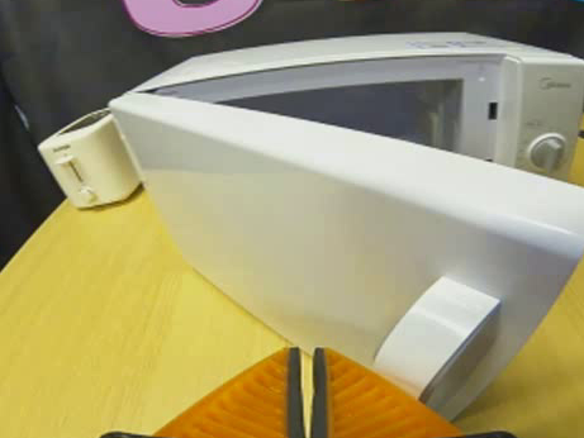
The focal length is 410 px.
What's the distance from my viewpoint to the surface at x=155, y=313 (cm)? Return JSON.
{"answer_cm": 38.2}
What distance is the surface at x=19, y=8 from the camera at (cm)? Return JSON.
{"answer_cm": 54.9}
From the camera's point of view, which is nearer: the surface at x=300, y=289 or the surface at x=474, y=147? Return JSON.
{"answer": "surface at x=300, y=289"}
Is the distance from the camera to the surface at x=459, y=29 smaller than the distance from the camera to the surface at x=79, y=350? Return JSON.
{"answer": false}
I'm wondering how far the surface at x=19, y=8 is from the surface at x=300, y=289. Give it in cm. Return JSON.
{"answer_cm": 80.8}
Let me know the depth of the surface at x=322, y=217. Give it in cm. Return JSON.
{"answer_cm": 16.5}
